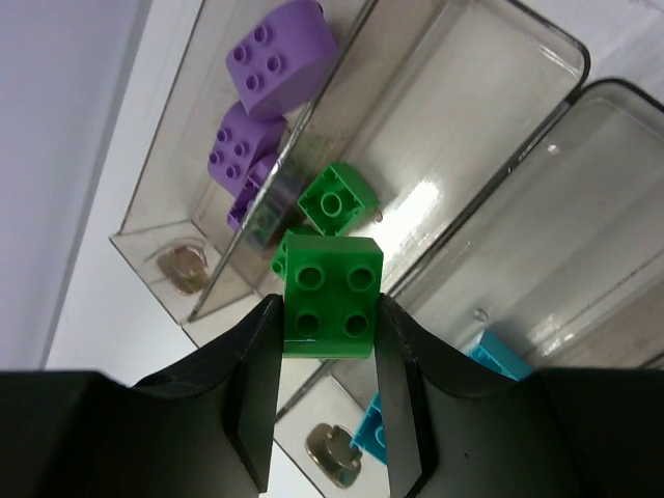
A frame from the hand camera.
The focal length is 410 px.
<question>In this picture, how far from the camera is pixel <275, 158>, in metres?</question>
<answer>I'd estimate 0.250 m.</answer>
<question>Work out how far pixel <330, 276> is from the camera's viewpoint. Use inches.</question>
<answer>It's roughly 5.2 in from the lens.</answer>
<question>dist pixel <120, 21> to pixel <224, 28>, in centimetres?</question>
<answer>approx 13.9 cm</answer>
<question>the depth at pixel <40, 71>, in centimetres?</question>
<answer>The camera is 30.1 cm from pixel <40, 71>.</answer>
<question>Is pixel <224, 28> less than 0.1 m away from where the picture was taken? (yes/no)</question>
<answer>No</answer>
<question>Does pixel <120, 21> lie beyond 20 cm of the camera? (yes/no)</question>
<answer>Yes</answer>
